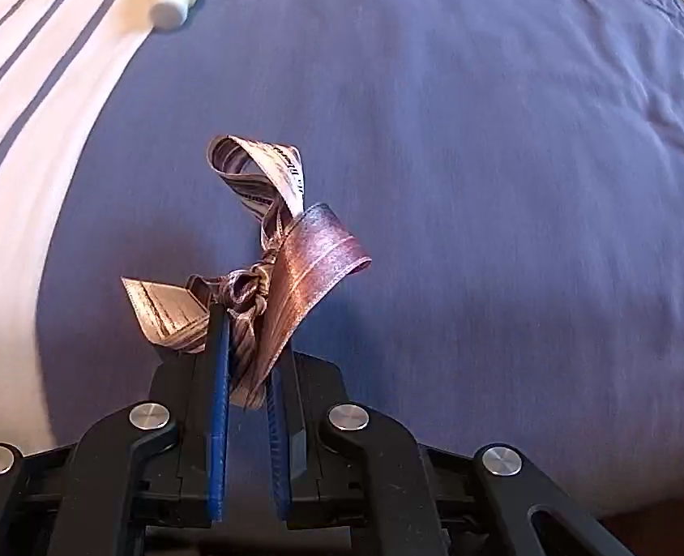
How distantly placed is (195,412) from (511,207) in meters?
0.138

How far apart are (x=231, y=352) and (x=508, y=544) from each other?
71 mm

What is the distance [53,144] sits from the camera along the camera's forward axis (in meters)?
0.189

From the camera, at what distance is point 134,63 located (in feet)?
0.745

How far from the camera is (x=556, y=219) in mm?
174

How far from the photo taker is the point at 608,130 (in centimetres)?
20.4

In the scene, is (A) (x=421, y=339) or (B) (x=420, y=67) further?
(B) (x=420, y=67)

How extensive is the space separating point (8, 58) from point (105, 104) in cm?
12.8

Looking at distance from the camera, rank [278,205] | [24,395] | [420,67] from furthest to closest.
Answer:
[420,67]
[24,395]
[278,205]

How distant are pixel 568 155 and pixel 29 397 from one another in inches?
9.09

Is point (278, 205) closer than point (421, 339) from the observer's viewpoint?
Yes

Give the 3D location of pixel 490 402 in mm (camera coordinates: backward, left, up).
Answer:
(-158, -50, -42)

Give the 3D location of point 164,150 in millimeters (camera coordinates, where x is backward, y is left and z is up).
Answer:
(-187, 71, 51)

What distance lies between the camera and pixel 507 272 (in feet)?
0.539

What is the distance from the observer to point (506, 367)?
0.158 metres

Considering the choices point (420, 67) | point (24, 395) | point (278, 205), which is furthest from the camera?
point (420, 67)

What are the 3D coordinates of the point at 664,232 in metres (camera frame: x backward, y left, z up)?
(-0.175, -0.135, 0.012)

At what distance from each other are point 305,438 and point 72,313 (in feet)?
0.377

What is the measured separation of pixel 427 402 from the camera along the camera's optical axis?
156mm

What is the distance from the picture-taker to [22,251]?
0.523 ft

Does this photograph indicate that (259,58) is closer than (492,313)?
No

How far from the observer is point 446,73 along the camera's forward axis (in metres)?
0.215

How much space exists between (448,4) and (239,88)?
145mm
